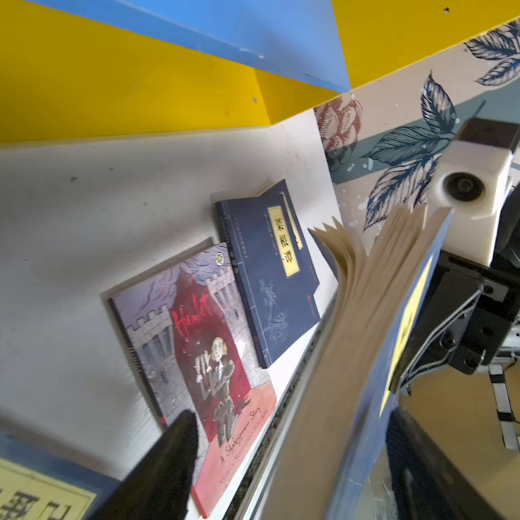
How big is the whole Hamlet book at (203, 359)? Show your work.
True size ~ 20.0 cm
Edge pixels: (165, 268), (245, 460)
Size in the image = sqrt((245 - 165)**2 + (460 - 268)**2) = 208 px
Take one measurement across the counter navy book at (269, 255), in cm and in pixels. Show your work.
True size ~ 18.5 cm
Edge pixels: (253, 197), (293, 341)
Size in the image = sqrt((293 - 253)**2 + (341 - 197)**2) = 149 px
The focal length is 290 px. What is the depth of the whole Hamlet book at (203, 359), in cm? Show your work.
Depth = focal length * true size / size in the image = 290 * 20.0 / 208 = 27.9 cm
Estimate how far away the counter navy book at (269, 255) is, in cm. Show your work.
Depth = focal length * true size / size in the image = 290 * 18.5 / 149 = 36.0 cm
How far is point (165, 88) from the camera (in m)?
0.281
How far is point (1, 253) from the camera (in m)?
0.166
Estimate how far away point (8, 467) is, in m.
0.141
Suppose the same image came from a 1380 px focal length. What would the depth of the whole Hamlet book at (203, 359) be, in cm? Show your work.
Depth = focal length * true size / size in the image = 1380 * 20.0 / 208 = 132.7 cm
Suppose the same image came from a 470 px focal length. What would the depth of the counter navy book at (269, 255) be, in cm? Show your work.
Depth = focal length * true size / size in the image = 470 * 18.5 / 149 = 58.4 cm
